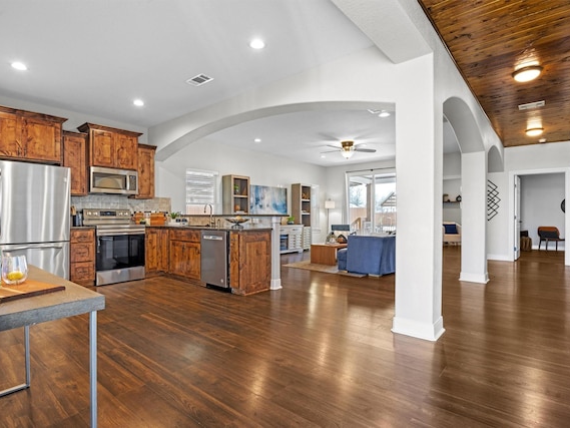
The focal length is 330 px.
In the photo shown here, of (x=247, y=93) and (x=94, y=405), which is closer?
(x=94, y=405)

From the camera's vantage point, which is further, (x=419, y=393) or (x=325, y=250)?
(x=325, y=250)

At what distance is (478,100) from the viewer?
15.8ft

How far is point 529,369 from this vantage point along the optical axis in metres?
2.41

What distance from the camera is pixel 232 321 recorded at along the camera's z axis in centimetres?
340

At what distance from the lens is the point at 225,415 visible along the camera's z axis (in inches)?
71.8

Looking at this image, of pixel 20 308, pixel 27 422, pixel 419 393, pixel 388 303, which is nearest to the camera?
pixel 20 308

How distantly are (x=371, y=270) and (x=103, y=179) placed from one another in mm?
4771

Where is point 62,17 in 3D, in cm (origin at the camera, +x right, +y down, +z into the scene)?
(-194, -171, 289)

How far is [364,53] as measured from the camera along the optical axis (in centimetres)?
344

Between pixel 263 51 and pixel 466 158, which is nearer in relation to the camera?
pixel 263 51

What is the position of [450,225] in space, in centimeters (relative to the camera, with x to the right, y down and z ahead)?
(511, 34, 1046)

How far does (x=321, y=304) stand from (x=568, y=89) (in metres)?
4.27

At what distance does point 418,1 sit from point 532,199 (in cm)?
1026

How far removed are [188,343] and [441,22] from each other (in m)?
3.48

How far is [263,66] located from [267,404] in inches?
133

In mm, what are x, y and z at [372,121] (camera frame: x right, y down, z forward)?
(1598, -1694, 6185)

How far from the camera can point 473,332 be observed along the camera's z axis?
10.3 feet

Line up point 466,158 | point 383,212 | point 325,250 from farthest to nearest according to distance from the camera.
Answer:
point 383,212, point 325,250, point 466,158

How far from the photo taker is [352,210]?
11313 mm

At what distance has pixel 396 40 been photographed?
2.78m

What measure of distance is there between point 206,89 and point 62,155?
2.52m

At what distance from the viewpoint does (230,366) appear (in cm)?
240
